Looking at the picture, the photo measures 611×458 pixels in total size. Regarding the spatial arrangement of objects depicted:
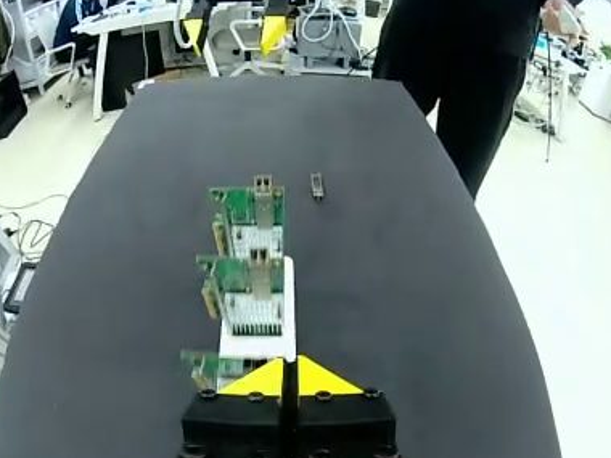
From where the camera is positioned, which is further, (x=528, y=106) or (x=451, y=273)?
(x=528, y=106)

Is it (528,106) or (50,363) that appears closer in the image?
(50,363)

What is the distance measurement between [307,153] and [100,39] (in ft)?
7.647

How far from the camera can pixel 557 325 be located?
1.170 m

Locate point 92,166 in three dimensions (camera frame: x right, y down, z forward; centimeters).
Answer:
(-40.4, -12.2, 54.8)

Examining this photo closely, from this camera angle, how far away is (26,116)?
2.380 m

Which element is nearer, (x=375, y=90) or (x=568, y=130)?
(x=375, y=90)

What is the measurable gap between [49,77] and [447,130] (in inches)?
150.85

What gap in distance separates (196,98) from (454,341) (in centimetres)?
69.6

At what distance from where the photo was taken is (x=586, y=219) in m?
1.652

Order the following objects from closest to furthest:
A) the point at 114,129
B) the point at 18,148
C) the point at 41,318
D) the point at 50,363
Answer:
the point at 50,363 < the point at 41,318 < the point at 114,129 < the point at 18,148

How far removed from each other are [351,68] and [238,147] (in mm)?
2314

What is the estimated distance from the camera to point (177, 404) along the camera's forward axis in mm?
292

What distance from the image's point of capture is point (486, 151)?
0.893 meters

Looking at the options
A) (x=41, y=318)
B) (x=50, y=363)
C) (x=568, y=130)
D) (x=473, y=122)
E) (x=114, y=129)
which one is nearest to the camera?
(x=50, y=363)

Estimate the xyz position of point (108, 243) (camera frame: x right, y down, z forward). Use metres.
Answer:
(-0.281, 0.019, 0.428)

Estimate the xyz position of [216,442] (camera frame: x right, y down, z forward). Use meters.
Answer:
(-0.023, 0.056, 0.074)

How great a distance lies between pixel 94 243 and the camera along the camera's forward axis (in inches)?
16.80

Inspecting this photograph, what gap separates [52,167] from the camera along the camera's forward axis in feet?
5.938

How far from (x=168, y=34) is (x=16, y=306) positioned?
244.0cm

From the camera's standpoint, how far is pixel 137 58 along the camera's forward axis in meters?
2.134

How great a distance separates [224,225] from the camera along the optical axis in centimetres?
31.3

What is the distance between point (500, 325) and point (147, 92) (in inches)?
34.72
